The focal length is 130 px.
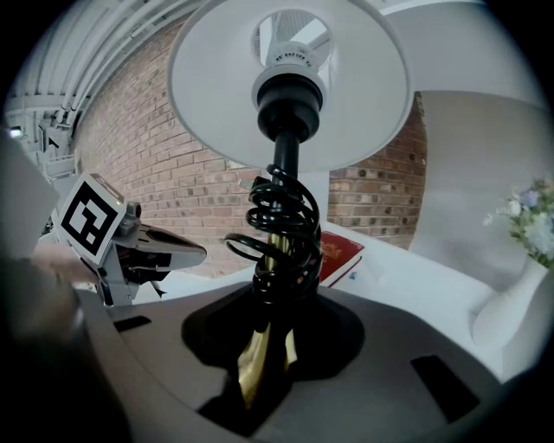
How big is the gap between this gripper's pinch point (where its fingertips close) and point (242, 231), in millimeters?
598

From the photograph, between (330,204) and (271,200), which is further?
(330,204)

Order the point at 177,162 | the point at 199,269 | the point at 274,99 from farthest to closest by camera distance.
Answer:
the point at 199,269 → the point at 177,162 → the point at 274,99

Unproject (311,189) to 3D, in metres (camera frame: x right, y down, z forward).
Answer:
(0.107, -0.097, 0.414)

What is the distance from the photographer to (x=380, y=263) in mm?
322

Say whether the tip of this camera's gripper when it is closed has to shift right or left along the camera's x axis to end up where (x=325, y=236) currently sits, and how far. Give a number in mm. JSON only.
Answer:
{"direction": "right", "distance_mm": 177}

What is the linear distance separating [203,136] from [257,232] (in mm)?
576

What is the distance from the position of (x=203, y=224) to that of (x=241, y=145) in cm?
68.4

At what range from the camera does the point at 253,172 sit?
0.570m

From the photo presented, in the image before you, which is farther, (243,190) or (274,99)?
(243,190)

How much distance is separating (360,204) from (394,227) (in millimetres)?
270

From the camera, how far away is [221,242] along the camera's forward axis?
0.715 metres

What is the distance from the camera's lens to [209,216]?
0.666 m

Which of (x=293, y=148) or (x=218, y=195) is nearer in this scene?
(x=293, y=148)

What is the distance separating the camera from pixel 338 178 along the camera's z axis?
542 mm

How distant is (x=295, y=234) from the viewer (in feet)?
0.263

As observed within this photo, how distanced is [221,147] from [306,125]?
0.311 ft

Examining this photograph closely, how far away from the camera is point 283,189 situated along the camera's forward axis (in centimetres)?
8.3

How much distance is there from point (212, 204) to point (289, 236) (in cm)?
66.8

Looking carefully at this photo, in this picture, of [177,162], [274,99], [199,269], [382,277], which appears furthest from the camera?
[199,269]

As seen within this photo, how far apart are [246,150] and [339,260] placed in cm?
32.7

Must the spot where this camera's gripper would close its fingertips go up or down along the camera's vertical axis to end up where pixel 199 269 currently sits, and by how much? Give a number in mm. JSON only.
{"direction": "down", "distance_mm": 303}

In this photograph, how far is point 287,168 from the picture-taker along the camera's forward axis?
89 mm

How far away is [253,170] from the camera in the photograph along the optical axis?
56.6 centimetres

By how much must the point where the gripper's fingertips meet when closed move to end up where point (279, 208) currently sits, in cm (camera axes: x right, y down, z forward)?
(0.7, -6.1, -2.2)

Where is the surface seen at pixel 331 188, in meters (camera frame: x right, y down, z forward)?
(0.242, -0.142, 0.559)

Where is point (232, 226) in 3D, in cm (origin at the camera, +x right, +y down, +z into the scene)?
(-24.4, 3.5, 67.2)
